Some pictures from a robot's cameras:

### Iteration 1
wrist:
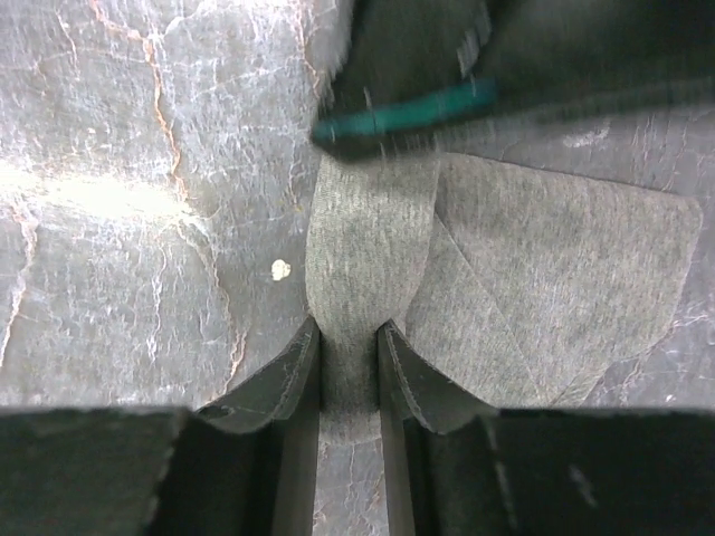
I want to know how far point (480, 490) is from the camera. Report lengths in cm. 4.3 cm

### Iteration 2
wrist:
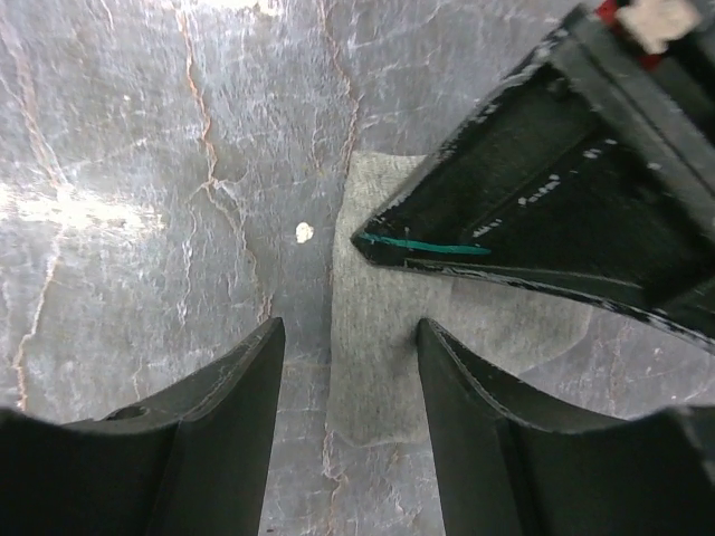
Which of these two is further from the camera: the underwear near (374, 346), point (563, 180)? the underwear near (374, 346)
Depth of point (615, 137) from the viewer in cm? 8.8 cm
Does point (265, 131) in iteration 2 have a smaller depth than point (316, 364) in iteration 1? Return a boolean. false
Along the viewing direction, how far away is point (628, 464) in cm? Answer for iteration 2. 4.0 cm
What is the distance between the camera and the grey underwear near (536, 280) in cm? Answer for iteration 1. 17.0 cm
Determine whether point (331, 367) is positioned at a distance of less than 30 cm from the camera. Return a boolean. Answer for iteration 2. true
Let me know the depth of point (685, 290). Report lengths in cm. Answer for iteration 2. 9.5 cm
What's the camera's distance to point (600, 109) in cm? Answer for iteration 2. 8.5 cm
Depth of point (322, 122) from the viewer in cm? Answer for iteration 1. 9.5 cm
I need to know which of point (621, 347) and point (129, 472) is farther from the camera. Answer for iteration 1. point (621, 347)
